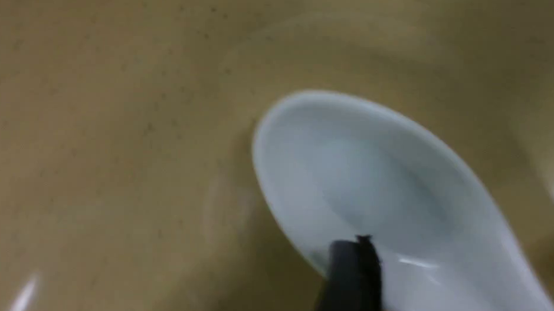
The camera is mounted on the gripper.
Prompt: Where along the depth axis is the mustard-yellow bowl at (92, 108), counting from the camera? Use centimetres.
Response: 12.6 centimetres

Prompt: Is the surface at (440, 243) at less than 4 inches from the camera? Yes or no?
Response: no

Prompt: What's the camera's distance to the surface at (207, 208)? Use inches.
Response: 5.5 inches

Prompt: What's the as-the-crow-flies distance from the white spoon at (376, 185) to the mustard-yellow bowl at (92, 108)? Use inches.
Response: 2.8 inches

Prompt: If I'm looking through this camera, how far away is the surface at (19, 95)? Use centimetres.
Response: 12.2 centimetres

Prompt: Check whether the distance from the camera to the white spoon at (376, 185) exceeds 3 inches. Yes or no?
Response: yes

